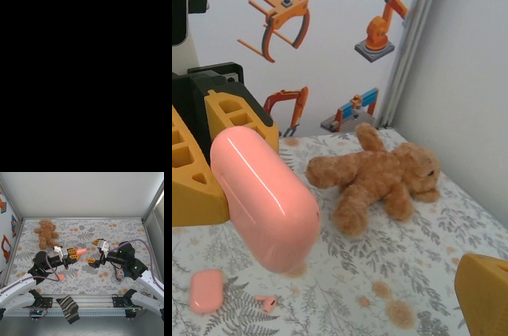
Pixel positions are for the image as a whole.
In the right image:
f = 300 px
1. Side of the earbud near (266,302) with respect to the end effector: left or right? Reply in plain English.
Compared with the jaws, the earbud near (266,302) is off to the left.
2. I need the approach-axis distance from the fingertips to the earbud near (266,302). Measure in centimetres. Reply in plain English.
The remaining forward travel before the fingers are even with the earbud near (266,302) is 21.6 centimetres.
